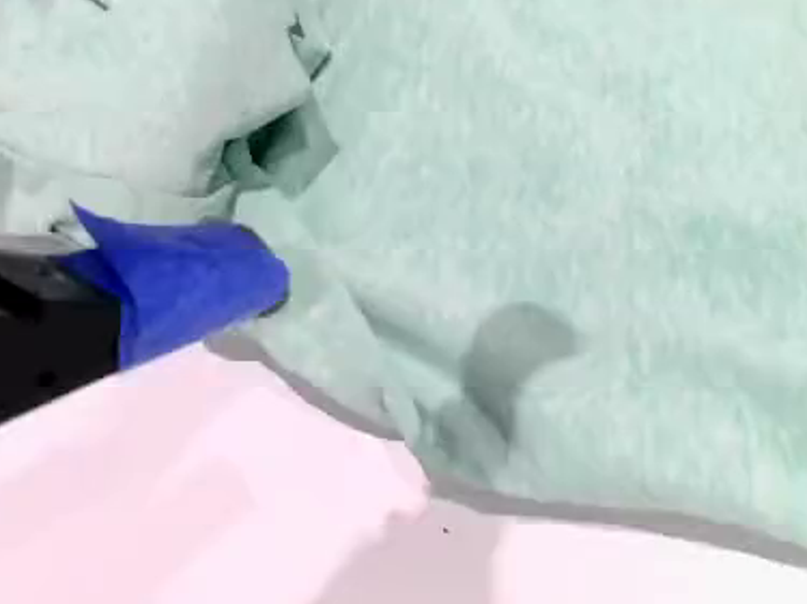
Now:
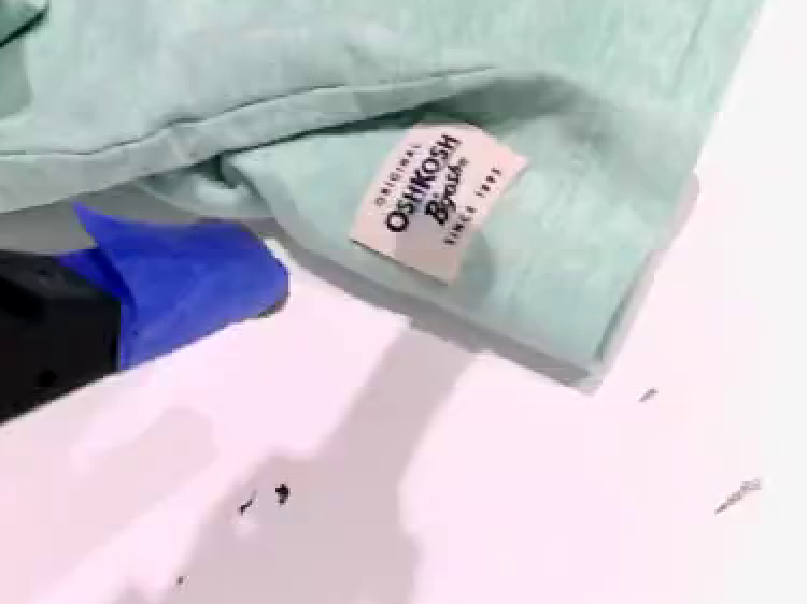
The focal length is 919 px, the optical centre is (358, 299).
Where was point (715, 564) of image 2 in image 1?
out of view
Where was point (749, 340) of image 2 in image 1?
out of view
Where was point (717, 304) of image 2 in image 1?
out of view
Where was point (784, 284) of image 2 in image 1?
out of view
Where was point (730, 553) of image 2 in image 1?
out of view
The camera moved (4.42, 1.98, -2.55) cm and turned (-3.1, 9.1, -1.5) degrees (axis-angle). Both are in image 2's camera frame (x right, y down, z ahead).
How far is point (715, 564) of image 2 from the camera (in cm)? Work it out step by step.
In image 1: out of view, so can't triangulate
Estimated depth ≈ 13.5 cm
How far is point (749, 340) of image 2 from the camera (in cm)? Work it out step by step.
In image 1: out of view, so can't triangulate
Estimated depth ≈ 14.3 cm
